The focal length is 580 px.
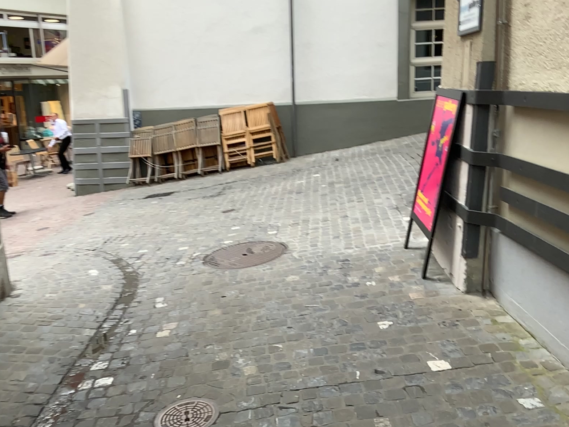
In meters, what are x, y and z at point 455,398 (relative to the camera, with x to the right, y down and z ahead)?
(0.74, 0.80, 2.54)

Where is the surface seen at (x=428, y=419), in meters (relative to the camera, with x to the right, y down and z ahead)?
(0.59, 0.85, 2.42)

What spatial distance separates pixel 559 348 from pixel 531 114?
111cm

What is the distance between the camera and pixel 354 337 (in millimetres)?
3167

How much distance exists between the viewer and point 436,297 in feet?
11.5

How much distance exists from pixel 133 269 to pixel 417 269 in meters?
2.31

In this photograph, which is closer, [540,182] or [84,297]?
[540,182]

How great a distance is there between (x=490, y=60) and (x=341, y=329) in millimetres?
1732

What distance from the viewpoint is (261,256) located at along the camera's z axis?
15.2 ft

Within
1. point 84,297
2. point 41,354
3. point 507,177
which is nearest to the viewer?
point 507,177

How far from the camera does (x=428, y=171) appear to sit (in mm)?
3891

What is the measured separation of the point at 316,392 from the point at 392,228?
7.73 ft

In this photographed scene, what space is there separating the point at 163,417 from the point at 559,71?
2358 millimetres

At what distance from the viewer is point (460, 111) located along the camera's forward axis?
3.41 metres

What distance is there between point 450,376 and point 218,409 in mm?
1081

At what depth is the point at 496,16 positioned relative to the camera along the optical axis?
3170 mm

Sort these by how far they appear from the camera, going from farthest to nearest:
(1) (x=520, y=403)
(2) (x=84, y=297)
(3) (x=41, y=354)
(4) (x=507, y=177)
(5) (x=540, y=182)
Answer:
(2) (x=84, y=297), (3) (x=41, y=354), (4) (x=507, y=177), (5) (x=540, y=182), (1) (x=520, y=403)

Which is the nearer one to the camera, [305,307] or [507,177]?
[507,177]

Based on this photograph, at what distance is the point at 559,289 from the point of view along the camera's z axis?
2637 mm

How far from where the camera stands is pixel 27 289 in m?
4.41

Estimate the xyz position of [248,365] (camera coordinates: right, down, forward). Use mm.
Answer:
(-189, 791, 3022)

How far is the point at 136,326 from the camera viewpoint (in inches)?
144

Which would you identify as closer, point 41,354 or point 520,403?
point 520,403
